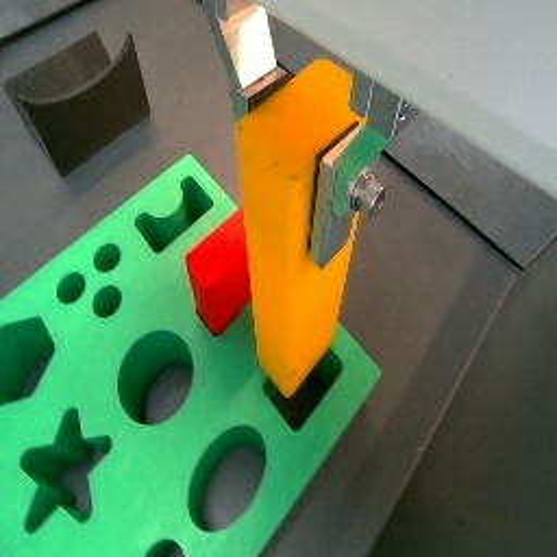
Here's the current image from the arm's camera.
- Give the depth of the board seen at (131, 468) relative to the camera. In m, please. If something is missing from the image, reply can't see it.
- 0.215 metres
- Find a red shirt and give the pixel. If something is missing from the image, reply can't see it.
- can't see it
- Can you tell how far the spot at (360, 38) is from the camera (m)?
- 0.076 metres
